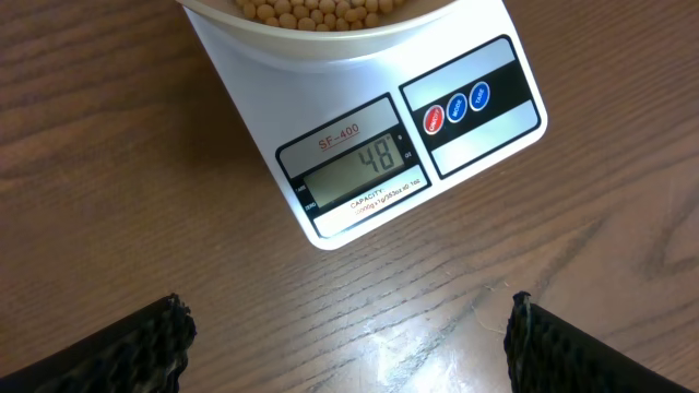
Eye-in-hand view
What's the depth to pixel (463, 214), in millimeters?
215 mm.

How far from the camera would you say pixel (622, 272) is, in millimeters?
228 mm.

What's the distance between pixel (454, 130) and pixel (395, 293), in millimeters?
99 mm.

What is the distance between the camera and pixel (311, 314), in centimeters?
20.5 cm.

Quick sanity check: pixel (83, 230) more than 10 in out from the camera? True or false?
False.

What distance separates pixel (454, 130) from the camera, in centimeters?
19.2 cm.

